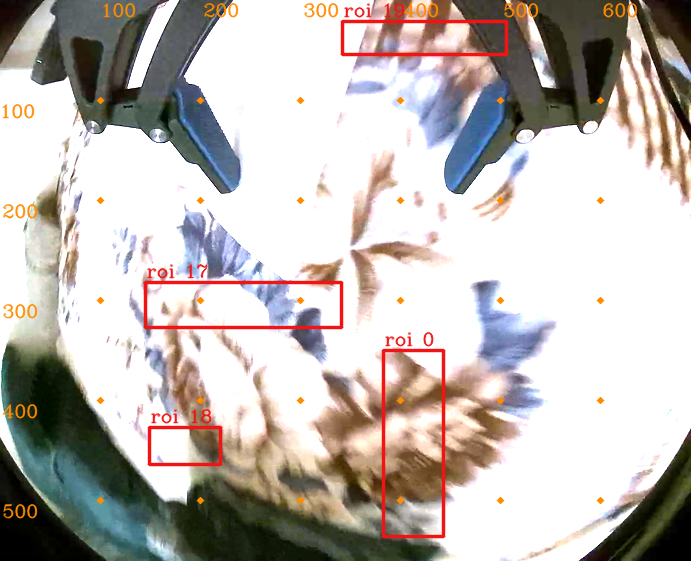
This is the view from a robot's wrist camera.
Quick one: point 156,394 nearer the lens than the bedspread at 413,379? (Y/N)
N
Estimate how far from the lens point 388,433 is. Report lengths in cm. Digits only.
15
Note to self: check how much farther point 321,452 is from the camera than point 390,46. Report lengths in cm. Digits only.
4
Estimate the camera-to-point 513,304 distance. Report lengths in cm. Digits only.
12
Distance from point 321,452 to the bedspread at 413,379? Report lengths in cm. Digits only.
9
